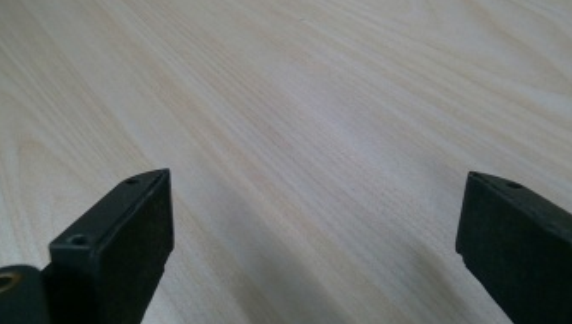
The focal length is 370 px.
Need depth of point <375, 189> from the camera. -> 13.3 centimetres
Need depth of point <471, 47> from the camera. -> 15.6 centimetres
Need depth of point <341, 76> from the camera. -> 15.7 centimetres
Need depth of point <53, 252> from the camera. -> 6.1 centimetres
Need depth of point <440, 252> from the camera. -> 12.0 centimetres
Need depth of point <458, 36> from the camera. -> 15.9 centimetres
I'm checking: point <543, 302> further than 4 centimetres from the camera? -> yes
